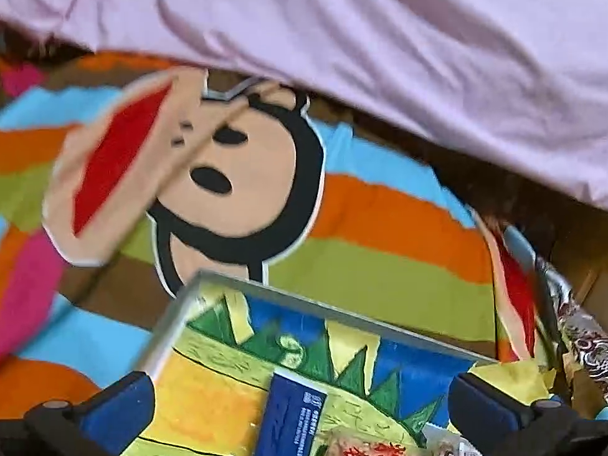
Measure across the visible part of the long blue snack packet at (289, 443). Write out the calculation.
Real span ≈ 3.7 cm
Opposite edges: (259, 435), (311, 449)
Apparent span = sqrt((311 - 259)^2 + (449 - 435)^2) = 54 px
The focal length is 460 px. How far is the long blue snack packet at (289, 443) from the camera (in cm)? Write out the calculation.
Depth = focal length * real span / apparent span = 460 * 3.7 / 54 = 31.5 cm
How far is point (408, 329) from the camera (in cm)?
45.0
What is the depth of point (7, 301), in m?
0.273
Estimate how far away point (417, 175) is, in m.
0.570
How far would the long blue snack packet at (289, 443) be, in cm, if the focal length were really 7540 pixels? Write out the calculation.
Depth = focal length * real span / apparent span = 7540 * 3.7 / 54 = 516.6 cm
